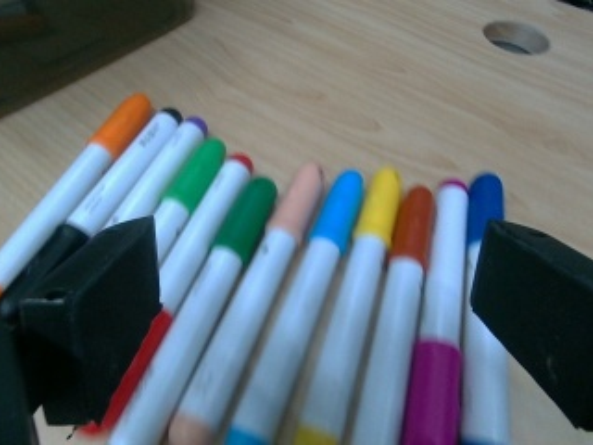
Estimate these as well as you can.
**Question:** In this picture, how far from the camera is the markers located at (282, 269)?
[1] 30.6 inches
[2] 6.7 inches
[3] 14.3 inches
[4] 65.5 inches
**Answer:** 2

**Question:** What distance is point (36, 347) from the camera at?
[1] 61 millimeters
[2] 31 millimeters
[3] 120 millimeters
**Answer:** 1

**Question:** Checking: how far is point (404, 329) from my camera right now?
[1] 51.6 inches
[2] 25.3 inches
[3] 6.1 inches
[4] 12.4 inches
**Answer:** 3

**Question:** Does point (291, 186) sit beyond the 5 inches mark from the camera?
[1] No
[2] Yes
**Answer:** 2

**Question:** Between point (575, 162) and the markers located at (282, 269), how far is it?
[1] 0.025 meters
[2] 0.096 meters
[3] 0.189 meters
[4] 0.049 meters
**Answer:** 3

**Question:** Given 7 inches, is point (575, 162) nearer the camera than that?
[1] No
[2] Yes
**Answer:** 1

